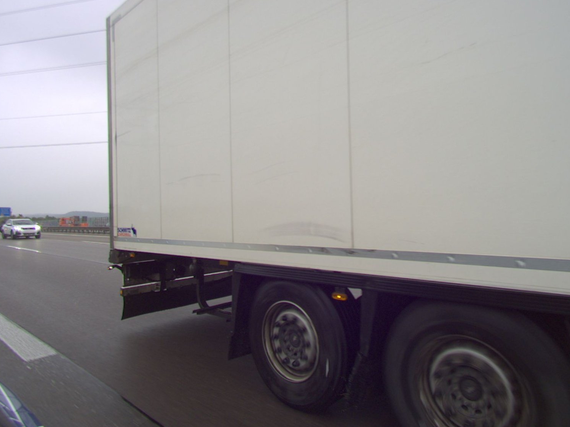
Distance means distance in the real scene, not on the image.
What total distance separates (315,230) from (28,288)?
9.21m

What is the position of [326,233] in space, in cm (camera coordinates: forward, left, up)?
(250, -27, -13)

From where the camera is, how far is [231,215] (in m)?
3.19

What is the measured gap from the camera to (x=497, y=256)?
1741mm

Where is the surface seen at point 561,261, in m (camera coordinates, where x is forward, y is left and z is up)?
(1.53, -1.15, -0.19)

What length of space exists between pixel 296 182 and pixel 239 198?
60cm

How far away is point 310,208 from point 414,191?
761 millimetres

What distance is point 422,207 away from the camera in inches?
79.9

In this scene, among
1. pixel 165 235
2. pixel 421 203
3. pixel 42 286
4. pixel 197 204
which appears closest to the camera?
pixel 421 203

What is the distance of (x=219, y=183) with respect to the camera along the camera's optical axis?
10.8 ft

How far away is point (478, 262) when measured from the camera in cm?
176

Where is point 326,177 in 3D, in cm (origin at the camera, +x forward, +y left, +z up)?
(246, -27, 23)

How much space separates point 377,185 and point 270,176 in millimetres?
908

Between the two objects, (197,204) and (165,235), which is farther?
(165,235)

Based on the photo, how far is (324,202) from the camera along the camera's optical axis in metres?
2.49

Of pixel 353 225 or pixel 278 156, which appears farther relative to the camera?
pixel 278 156

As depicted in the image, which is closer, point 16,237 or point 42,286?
point 42,286

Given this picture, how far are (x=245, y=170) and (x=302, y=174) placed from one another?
61 centimetres

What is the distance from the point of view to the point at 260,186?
2870 millimetres

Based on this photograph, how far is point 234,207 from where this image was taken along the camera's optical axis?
3162mm

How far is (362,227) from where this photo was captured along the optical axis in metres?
2.28

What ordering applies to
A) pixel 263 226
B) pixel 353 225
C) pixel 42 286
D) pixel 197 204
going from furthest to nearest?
pixel 42 286 → pixel 197 204 → pixel 263 226 → pixel 353 225

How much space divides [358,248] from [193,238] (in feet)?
5.89
